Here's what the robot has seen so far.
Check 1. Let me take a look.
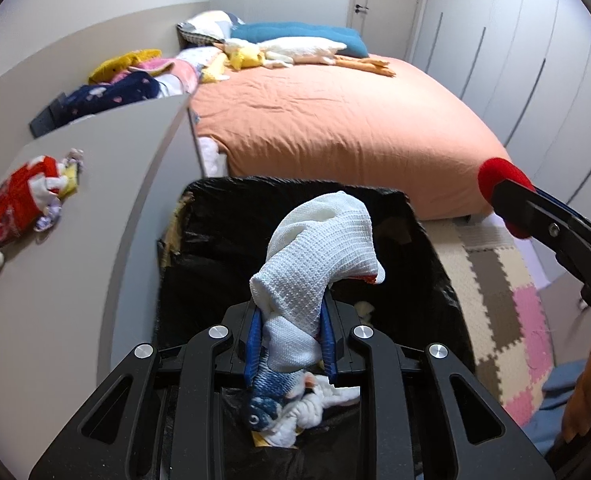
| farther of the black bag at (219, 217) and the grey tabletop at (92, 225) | the black bag |
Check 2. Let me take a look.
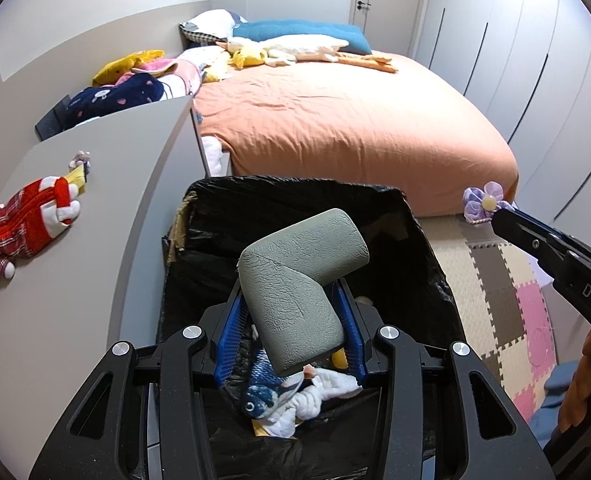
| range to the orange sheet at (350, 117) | 854 millimetres |
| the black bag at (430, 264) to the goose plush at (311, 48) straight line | 1487 millimetres |
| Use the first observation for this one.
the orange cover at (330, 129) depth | 802 millimetres |
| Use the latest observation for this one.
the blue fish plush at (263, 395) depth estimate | 284 millimetres |
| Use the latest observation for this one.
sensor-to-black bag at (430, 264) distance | 282 millimetres |
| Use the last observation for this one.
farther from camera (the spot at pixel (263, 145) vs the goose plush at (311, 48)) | the goose plush at (311, 48) |
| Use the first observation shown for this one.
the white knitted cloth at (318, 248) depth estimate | 105 millimetres |
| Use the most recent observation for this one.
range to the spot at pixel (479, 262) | 1035 millimetres |
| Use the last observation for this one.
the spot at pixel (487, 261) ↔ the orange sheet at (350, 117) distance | 1040 millimetres |
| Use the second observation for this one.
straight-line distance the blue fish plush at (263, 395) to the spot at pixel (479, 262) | 1272 millimetres |
